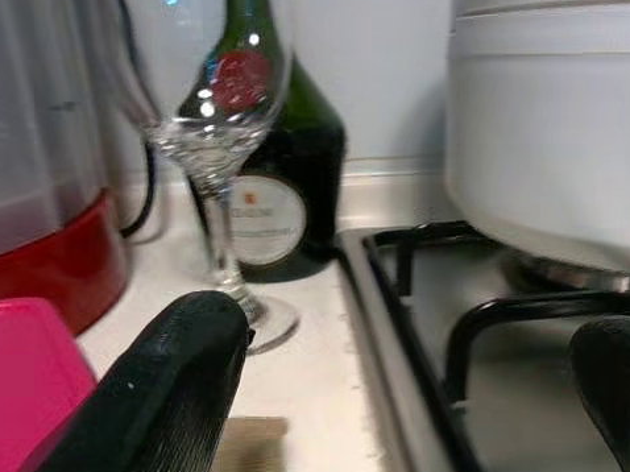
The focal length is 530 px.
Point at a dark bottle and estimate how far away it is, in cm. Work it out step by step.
Pixel: (287, 182)
Endpoints: (277, 280), (300, 65)
Apparent span = √((300 − 277)² + (280 − 65)²) = 216 px
Real span ≈ 12.4 cm
Distance = focal length × real span / apparent span = 530 × 12.4 / 216 = 30.4 cm
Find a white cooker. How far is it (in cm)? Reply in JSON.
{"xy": [622, 106], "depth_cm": 17.7}
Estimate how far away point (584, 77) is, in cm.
18.1
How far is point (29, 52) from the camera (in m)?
0.225
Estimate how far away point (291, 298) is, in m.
0.296
